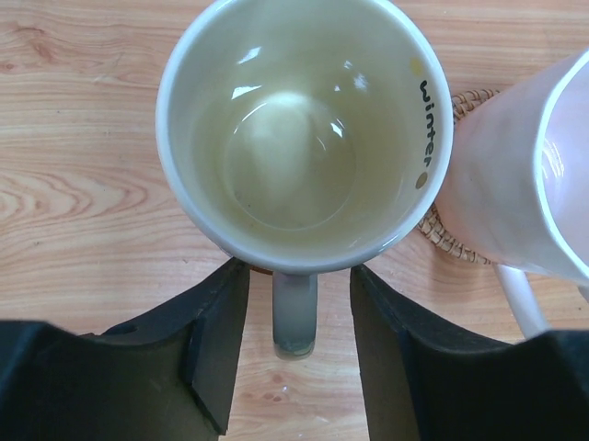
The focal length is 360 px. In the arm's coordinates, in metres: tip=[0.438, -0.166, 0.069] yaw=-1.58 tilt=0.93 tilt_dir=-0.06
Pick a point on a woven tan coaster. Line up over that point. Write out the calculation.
Woven tan coaster: pixel (451, 239)
Spot straight below the gripper: (298, 268)
Gap right in the picture ≈ 0.089 m
Gap up in the picture ≈ 0.015 m
Picture right, in the arm's axes = (cos(yaw), sin(yaw)) = (cos(-1.58), sin(-1.58)) = (-0.009, -1.000)
Picture up, in the arm's axes = (-sin(yaw), cos(yaw)) = (1.000, -0.009)
Move = gap right * picture right + gap up * picture up = 0.089 * (-0.009, -1.000) + 0.015 * (1.000, -0.009) = (0.014, -0.089) m
Goal = tip + move = (0.438, -0.166) + (0.014, -0.089) = (0.452, -0.255) m
Length of the move = sqrt(0.014^2 + (-0.089)^2) = 0.090 m
Lined up already (within 0.02 m)? 0.090 >= 0.02, so no
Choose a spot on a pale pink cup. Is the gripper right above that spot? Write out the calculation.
Pale pink cup: pixel (525, 183)
Spot straight below the gripper: (298, 268)
Gap right in the picture ≈ 0.070 m
Gap up in the picture ≈ 0.032 m
Picture right, in the arm's axes = (cos(yaw), sin(yaw)) = (cos(-1.58), sin(-1.58)) = (-0.009, -1.000)
Picture up, in the arm's axes = (-sin(yaw), cos(yaw)) = (1.000, -0.009)
Move = gap right * picture right + gap up * picture up = 0.070 * (-0.009, -1.000) + 0.032 * (1.000, -0.009) = (0.031, -0.070) m
Goal = tip + move = (0.438, -0.166) + (0.031, -0.070) = (0.469, -0.236) m
Length of the move = sqrt(0.031^2 + (-0.070)^2) = 0.077 m
Lined up (within 0.02 m)? 0.077 >= 0.02, so no
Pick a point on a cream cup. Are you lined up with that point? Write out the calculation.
Cream cup: pixel (294, 138)
Spot straight below the gripper: (298, 268)
Gap right in the picture ≈ -0.003 m
Gap up in the picture ≈ 0.056 m
Picture right, in the arm's axes = (cos(yaw), sin(yaw)) = (cos(-1.58), sin(-1.58)) = (-0.009, -1.000)
Picture up, in the arm's axes = (-sin(yaw), cos(yaw)) = (1.000, -0.009)
Move = gap right * picture right + gap up * picture up = -0.003 * (-0.009, -1.000) + 0.056 * (1.000, -0.009) = (0.056, 0.002) m
Goal = tip + move = (0.438, -0.166) + (0.056, 0.002) = (0.494, -0.164) m
Length of the move = sqrt(0.056^2 + 0.002^2) = 0.056 m
Lined up (within 0.02 m)? 0.056 >= 0.02, so no
